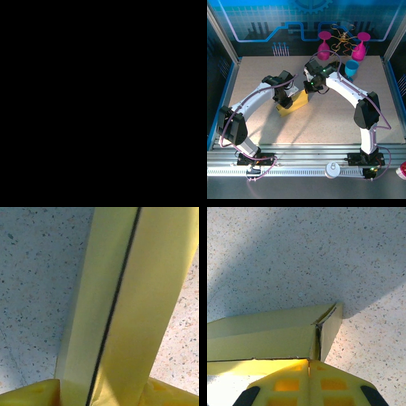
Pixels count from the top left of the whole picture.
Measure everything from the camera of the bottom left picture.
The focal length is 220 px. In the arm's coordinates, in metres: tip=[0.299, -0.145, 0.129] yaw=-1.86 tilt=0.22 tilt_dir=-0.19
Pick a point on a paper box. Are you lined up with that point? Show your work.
Paper box: at (160, 258)
Where the gripper would land: (94, 389)
Gap right in the picture ≈ 0.018 m
Gap up in the picture ≈ 0.055 m
Picture right, in the arm's axes = (cos(yaw), sin(yaw)) = (cos(-1.86), sin(-1.86)) = (-0.285, -0.958)
Picture up, in the arm's axes = (-sin(yaw), cos(yaw)) = (0.958, -0.285)
Move = gap right · picture right + gap up · picture up = 0.018 · (-0.285, -0.958) + 0.055 · (0.958, -0.285) = (0.048, -0.033) m
Goal = tip + move = (0.299, -0.145) + (0.048, -0.033) = (0.347, -0.178) m
Distance to move = √(0.048² + (-0.033)²) = 0.058 m
Lined up (within 0.02 m)? 0.058 ≥ 0.02, so no
